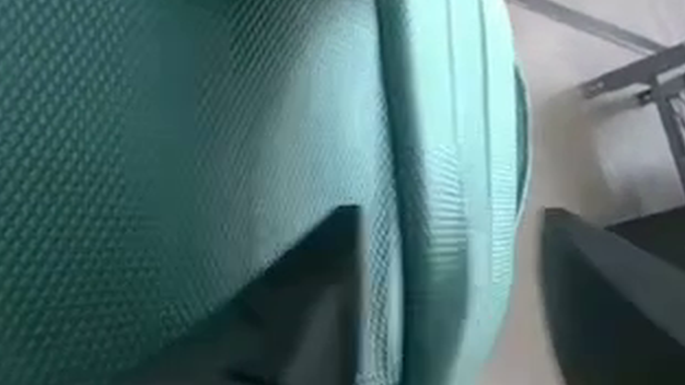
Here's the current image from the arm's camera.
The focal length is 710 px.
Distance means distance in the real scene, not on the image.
the point at 559,27 distance from the point at 176,12	294.8 cm
distance camera to the point at 204,257	13.6 cm
the point at 176,12 compared to the point at 653,204, nearer	The point at 176,12
the point at 559,27 range from camera	285.1 cm
